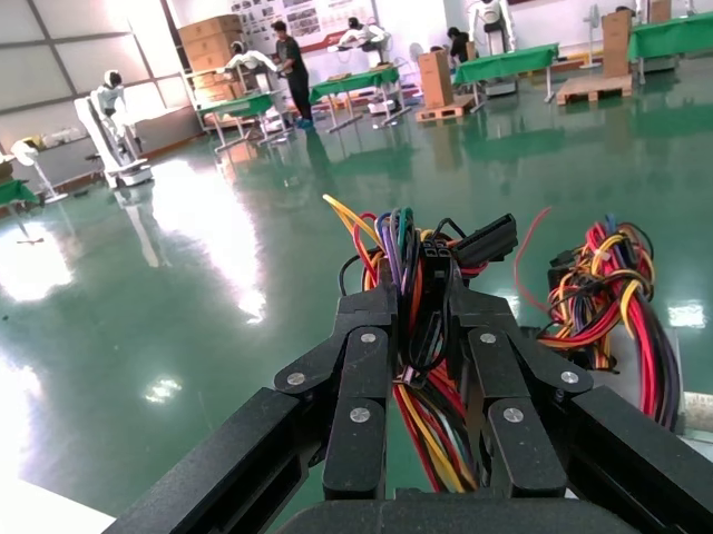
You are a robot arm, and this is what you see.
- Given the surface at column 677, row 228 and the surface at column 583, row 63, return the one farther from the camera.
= surface at column 583, row 63
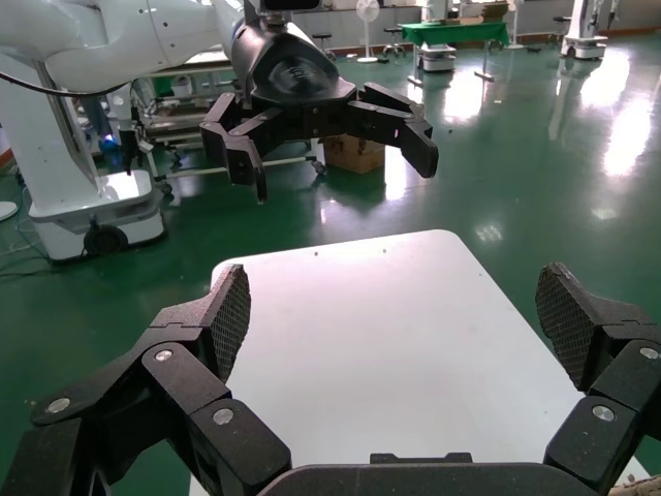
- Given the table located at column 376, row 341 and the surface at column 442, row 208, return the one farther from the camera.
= surface at column 442, row 208
